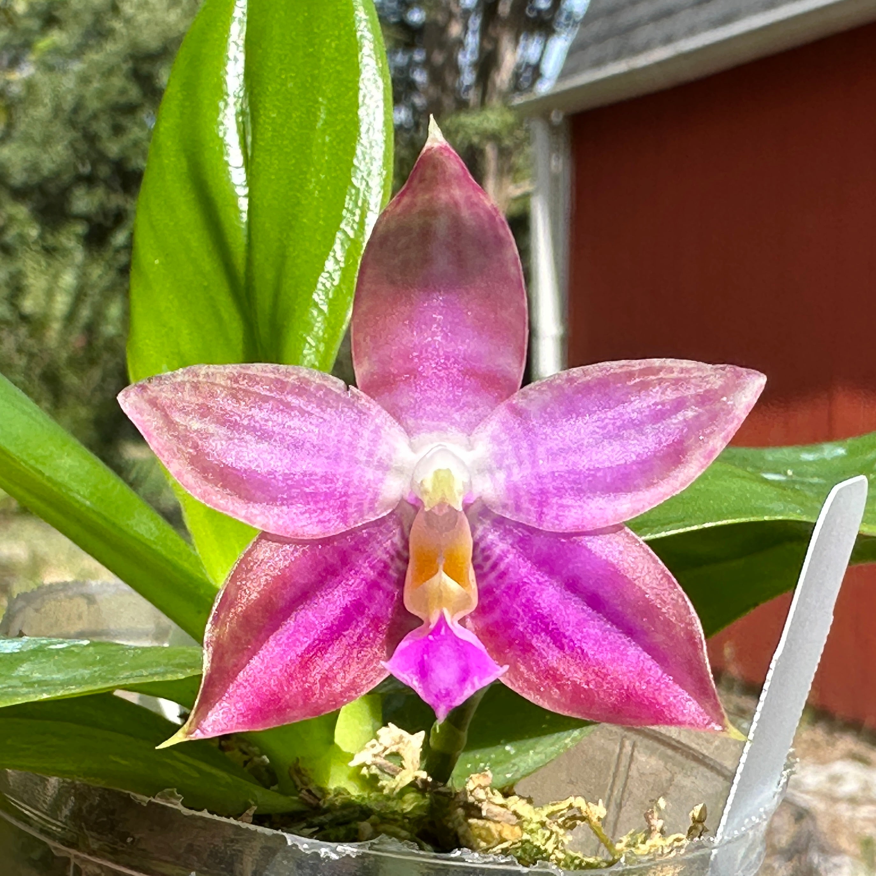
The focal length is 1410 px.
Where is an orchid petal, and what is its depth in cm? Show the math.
Pixel: (439, 302)
Edges: (439, 134), (439, 431)
Apparent size = 431 − 134 = 297 px
Actual size ≈ 2.8 cm
Distance from the camera = focal length × actual size ÷ apparent size = 1410 × 2.8 ÷ 297 = 13.3 cm
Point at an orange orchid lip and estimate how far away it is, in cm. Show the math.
Pixel: (440, 565)
Edges: (433, 624), (441, 503)
Apparent size = √((441 − 433)² + (624 − 503)²) = 121 px
Actual size ≈ 1.1 cm
Distance from the camera = focal length × actual size ÷ apparent size = 1410 × 1.1 ÷ 121 = 12.8 cm
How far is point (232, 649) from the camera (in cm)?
12.4
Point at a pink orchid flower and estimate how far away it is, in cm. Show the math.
Pixel: (448, 496)
Edges: (128, 413), (689, 601)
Apparent size = √((689 − 128)² + (601 − 413)²) = 592 px
Actual size ≈ 5.4 cm
Distance from the camera = focal length × actual size ÷ apparent size = 1410 × 5.4 ÷ 592 = 12.9 cm
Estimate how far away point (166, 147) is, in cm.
18.0
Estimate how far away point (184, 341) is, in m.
0.178
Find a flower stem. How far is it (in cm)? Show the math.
Pixel: (450, 738)
Edges: (432, 777), (482, 688)
Apparent size = √((482 − 432)² + (777 − 688)²) = 102 px
Actual size ≈ 1.1 cm
Distance from the camera = focal length × actual size ÷ apparent size = 1410 × 1.1 ÷ 102 = 15.2 cm
